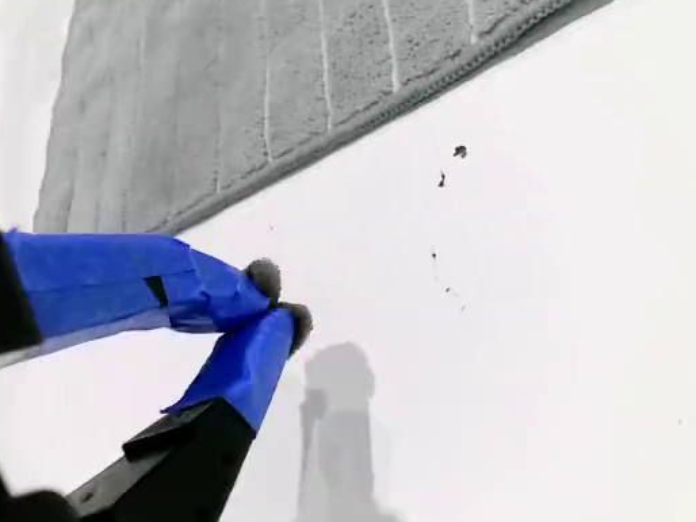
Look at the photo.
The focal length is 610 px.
What's the camera depth reading for pixel (512, 115)? Measure in centimetres. A rough figure will do.
Roughly 16 centimetres.

What's the camera depth reading for pixel (646, 380)? Measure in centimetres. A rough figure will do.
Roughly 12 centimetres.

What's the camera depth reading for pixel (87, 410)? Measure in centimetres. A rough figure will do.
Roughly 25 centimetres.

What's the camera depth reading for pixel (385, 348)? Measure in centimetres. A rough figure will do.
Roughly 16 centimetres.

